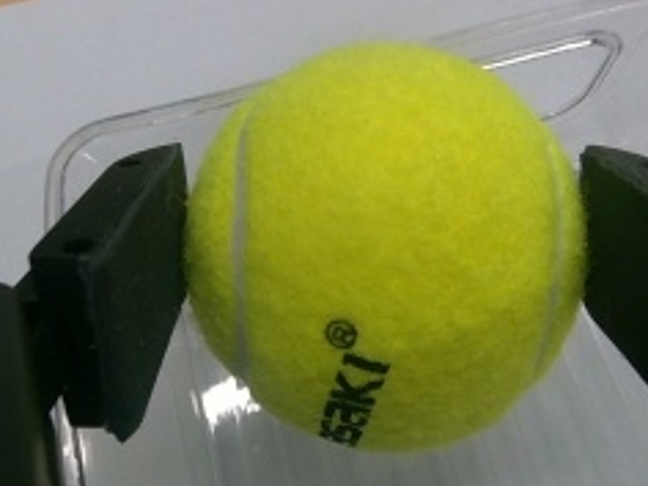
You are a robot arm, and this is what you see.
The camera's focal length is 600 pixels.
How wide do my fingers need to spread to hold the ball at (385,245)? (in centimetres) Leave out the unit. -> 6.5
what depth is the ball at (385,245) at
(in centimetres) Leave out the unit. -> 8.3
